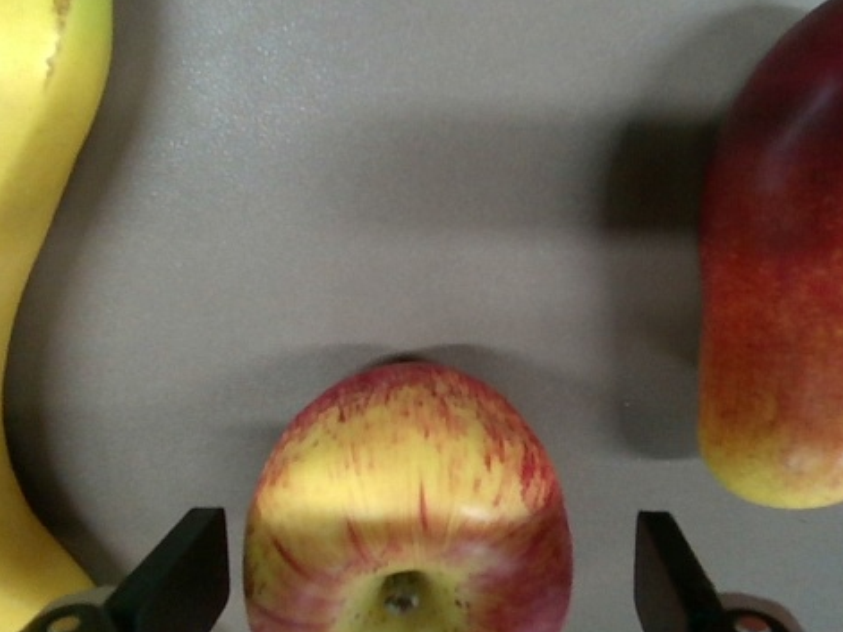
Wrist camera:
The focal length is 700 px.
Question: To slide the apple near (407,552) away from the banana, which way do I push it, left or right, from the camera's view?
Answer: right

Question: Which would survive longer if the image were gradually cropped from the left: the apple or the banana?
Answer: the apple

